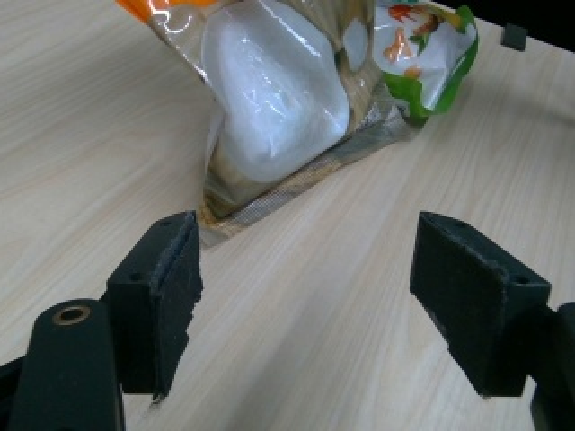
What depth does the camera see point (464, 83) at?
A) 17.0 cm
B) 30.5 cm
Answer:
B
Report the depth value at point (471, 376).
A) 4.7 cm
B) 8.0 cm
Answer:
B
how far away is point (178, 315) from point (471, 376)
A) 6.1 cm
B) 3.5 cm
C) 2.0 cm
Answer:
A
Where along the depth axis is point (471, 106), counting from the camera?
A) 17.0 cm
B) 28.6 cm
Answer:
B
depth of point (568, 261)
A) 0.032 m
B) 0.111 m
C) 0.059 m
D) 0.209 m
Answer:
D
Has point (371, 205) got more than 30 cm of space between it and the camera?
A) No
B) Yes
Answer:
A
